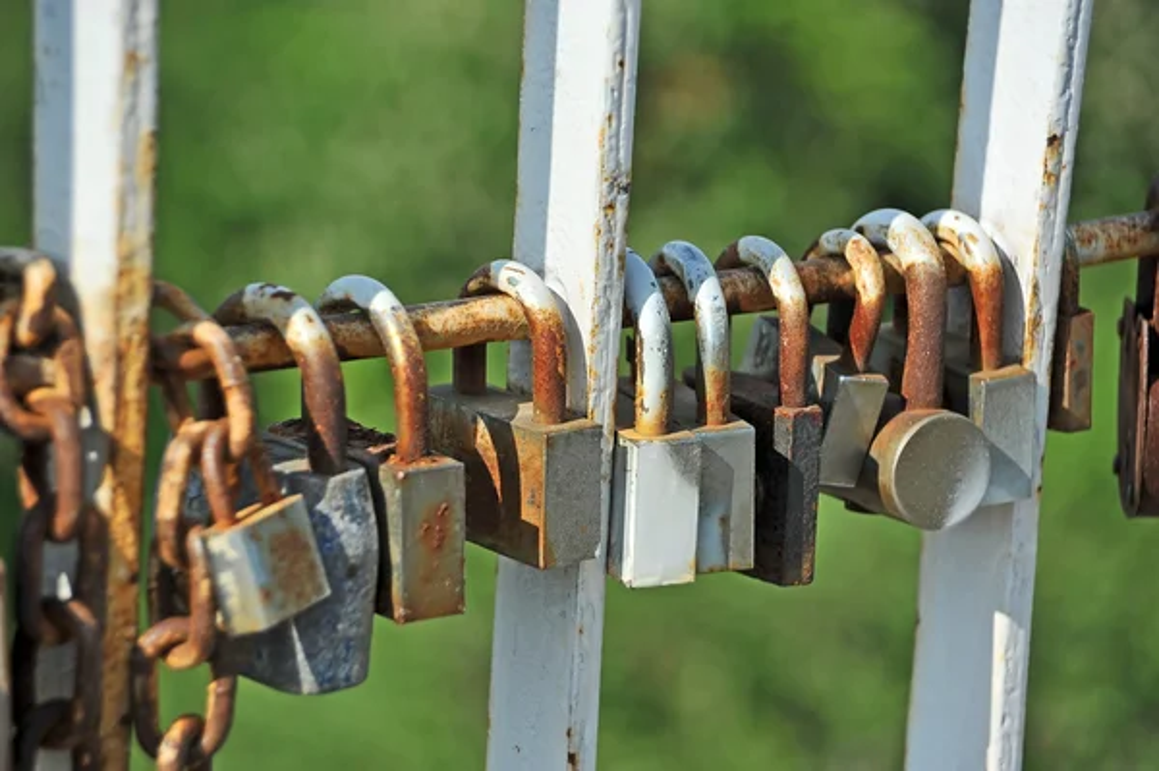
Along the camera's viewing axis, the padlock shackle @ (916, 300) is ninety-two centimetres out.
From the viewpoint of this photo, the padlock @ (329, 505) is eighty centimetres away.
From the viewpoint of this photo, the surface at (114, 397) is seventy-seven centimetres away.
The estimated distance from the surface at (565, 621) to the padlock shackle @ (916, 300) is fourteen centimetres.
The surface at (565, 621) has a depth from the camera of eighty-seven centimetres.
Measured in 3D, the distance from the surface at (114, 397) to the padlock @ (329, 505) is six centimetres.
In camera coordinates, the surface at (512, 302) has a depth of eighty-five centimetres.
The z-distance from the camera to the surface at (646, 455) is eighty-six centimetres.
